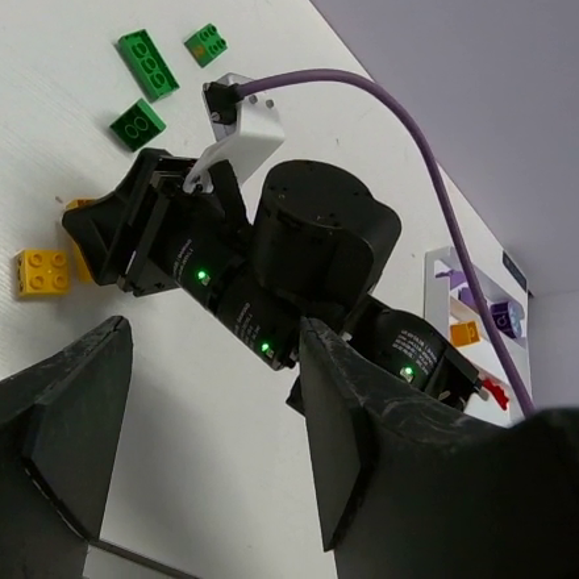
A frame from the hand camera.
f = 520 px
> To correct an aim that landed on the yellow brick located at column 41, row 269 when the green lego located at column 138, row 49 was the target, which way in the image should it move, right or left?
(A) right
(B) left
A
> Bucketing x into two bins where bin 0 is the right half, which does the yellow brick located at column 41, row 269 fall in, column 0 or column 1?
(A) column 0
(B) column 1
B
